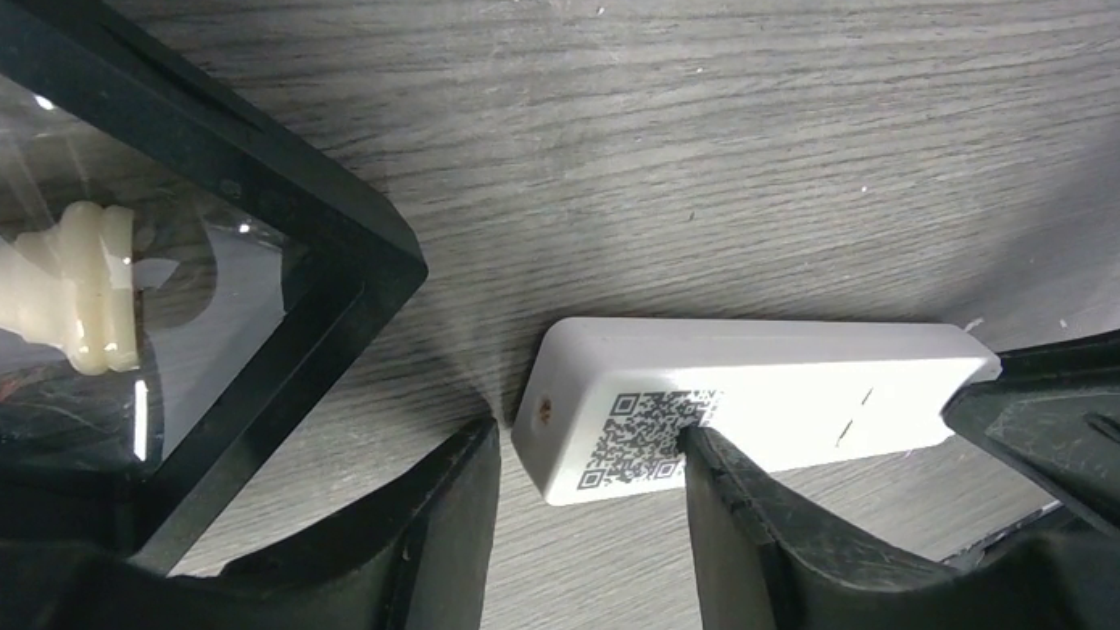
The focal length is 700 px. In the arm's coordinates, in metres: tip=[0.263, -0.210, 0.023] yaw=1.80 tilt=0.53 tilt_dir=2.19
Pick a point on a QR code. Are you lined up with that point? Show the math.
QR code: pixel (643, 434)
Spot straight below the gripper: (586, 433)
Gap right in the picture: about 0.007 m
Gap up in the picture: about 0.007 m
Picture right, in the arm's axes = (cos(yaw), sin(yaw)) = (cos(1.80), sin(1.80)) = (-0.227, 0.974)
Picture up, in the arm's axes = (-sin(yaw), cos(yaw)) = (-0.974, -0.227)
Move = gap right * picture right + gap up * picture up = 0.007 * (-0.227, 0.974) + 0.007 * (-0.974, -0.227) = (-0.008, 0.005) m
New position = tip + move = (0.263, -0.210) + (-0.008, 0.005) = (0.255, -0.205) m
Length of the move = sqrt((-0.008)^2 + 0.005^2) = 0.009 m
Lined up (within 0.02 m)? 0.009 < 0.02, so yes
